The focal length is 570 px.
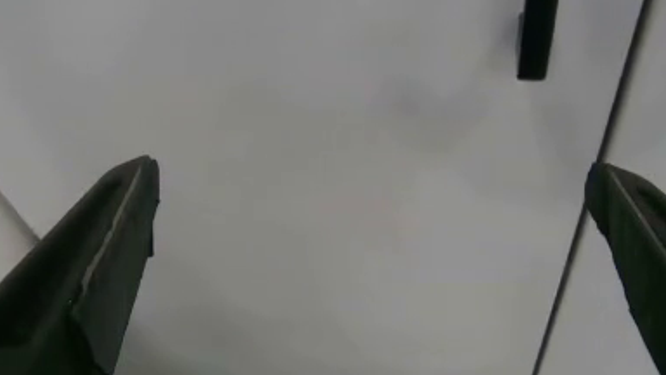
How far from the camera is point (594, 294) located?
1.118ft

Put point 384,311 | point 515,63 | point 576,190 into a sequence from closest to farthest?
point 515,63 < point 576,190 < point 384,311

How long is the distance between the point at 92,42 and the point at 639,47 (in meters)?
0.246

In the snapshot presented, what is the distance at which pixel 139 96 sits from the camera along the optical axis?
299mm

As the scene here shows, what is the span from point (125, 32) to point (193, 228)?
0.501 feet

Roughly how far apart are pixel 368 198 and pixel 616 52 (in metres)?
0.148

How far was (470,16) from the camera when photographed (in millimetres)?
229

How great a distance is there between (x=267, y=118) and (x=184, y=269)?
0.185 metres

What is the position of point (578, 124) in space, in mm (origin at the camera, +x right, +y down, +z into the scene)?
(111, -29, 255)

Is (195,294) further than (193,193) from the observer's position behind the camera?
Yes

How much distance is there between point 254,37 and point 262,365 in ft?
1.185

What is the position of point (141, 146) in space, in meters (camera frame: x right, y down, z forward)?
(-0.112, -0.024, 0.331)

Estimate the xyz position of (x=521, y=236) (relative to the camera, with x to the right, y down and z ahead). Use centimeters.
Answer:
(10.7, 2.8, 32.0)

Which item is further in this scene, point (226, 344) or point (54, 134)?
point (226, 344)

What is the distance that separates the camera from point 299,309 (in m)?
0.437

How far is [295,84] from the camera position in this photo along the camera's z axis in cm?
27.1

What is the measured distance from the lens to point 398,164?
29.8cm

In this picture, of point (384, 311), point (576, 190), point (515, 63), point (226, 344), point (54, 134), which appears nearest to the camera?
point (515, 63)

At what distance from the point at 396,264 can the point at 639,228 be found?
0.265m

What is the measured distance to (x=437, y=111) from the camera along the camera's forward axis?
0.876 ft

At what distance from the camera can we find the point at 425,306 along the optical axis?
395mm

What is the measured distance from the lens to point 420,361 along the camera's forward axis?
0.452 m

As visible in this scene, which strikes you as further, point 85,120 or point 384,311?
point 384,311
